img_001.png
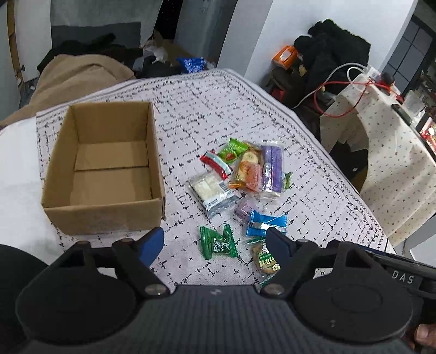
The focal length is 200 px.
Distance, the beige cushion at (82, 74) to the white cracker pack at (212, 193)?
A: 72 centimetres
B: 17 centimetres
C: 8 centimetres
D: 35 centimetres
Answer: A
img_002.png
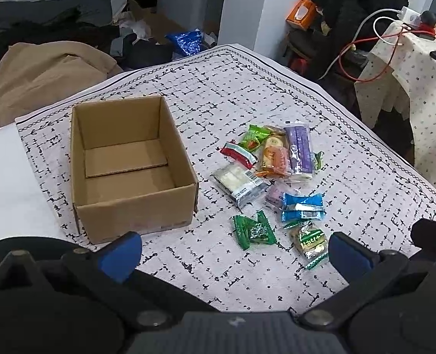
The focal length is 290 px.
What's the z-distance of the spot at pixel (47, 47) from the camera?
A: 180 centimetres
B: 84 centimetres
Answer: B
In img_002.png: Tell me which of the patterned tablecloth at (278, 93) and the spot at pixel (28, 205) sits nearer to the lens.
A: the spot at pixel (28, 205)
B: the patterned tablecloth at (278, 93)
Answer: A
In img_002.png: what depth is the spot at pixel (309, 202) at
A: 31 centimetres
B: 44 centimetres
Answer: B
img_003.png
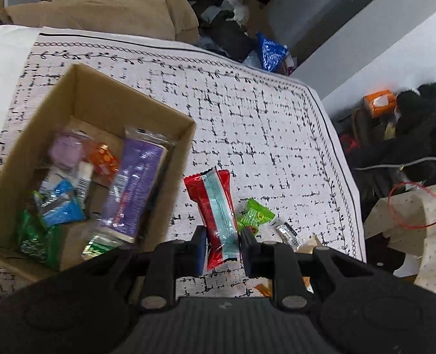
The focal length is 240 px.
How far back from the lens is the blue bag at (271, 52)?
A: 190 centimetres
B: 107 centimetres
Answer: B
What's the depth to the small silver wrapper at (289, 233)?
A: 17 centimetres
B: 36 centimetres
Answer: B
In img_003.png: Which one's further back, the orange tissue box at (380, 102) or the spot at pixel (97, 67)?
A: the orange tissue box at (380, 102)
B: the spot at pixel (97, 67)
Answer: A
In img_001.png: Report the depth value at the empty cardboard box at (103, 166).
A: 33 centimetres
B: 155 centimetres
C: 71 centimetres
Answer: A
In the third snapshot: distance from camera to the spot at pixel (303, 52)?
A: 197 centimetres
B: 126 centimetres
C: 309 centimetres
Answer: B
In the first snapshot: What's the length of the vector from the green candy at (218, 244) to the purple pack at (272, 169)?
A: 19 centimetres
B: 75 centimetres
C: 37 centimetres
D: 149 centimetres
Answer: A
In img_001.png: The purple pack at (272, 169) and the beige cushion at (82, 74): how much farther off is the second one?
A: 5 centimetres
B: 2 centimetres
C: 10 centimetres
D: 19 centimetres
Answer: D
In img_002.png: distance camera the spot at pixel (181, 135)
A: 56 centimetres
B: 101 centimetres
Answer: A
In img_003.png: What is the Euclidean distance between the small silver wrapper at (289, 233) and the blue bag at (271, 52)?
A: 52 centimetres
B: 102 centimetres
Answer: B
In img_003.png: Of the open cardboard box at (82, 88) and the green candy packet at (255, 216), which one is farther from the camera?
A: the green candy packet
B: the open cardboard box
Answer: A
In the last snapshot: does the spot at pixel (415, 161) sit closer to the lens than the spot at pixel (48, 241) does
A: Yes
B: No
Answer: B
